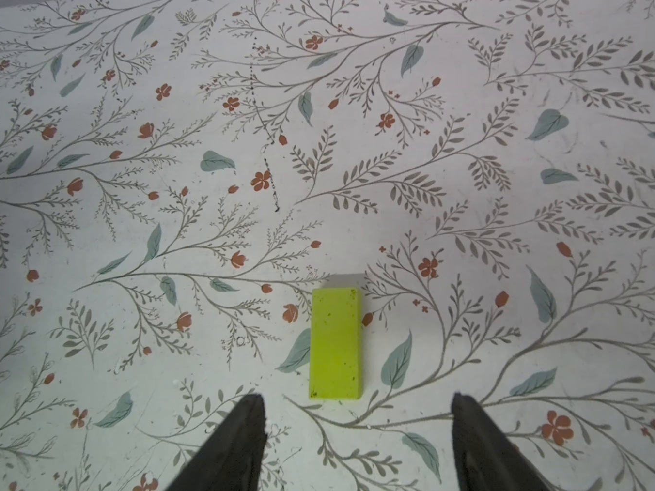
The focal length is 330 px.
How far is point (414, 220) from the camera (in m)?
0.23
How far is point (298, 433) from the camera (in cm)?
19.6
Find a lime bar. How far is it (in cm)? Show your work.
Position in the image: (337, 304)
Edge pixels: (310, 343), (360, 343)
Size in the image = 360 − 310 = 50 px
True size ≈ 3.0 cm
Distance from the camera = focal length × true size / size in the image = 330 × 3.0 / 50 = 19.8 cm
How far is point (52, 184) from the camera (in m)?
0.29
